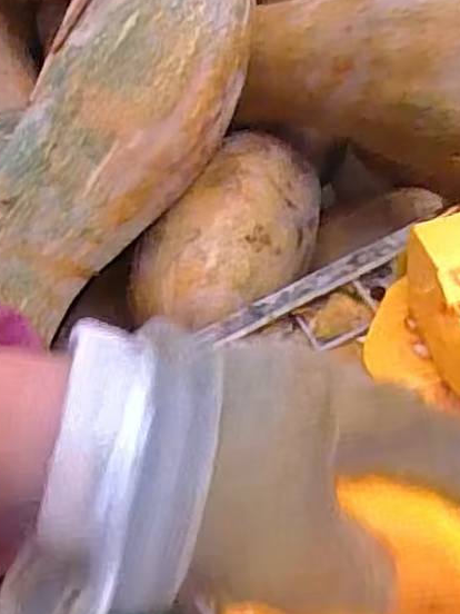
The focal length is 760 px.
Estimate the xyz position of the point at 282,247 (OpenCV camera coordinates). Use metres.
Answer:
(0.035, -0.041, 0.509)

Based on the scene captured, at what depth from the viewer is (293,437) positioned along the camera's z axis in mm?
184

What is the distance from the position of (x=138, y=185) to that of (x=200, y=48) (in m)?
0.087

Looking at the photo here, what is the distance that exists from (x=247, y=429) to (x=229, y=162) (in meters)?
0.351

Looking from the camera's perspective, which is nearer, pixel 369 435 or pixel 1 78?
pixel 369 435

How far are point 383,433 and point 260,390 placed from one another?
3.6 cm

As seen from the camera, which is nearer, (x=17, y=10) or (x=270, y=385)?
(x=270, y=385)

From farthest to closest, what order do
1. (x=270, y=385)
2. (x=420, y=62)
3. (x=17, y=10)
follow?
1. (x=17, y=10)
2. (x=420, y=62)
3. (x=270, y=385)

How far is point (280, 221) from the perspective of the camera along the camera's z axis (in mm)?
511

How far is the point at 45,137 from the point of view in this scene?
1.388 feet

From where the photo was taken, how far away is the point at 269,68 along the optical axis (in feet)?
1.676

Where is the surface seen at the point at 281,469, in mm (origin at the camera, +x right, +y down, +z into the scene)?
(12, 37, 180)

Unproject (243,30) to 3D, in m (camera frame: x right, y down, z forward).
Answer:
(0.008, -0.172, 0.463)

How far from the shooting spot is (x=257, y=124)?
0.571 meters

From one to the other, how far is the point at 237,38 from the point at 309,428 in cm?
33.5

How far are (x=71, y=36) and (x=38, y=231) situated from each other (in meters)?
0.117

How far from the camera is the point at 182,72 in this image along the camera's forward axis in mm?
430

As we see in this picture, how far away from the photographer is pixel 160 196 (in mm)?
462

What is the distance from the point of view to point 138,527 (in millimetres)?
175

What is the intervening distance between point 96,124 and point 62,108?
22 millimetres

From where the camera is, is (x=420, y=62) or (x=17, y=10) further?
(x=17, y=10)

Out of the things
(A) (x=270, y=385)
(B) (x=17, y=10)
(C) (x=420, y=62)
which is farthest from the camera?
(B) (x=17, y=10)

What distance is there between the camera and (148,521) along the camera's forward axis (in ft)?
0.573
